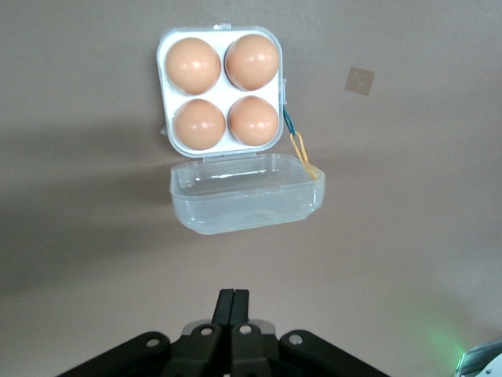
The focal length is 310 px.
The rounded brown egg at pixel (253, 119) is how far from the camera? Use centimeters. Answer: 25cm.
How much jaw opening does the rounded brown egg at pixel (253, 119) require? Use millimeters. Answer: 41mm.
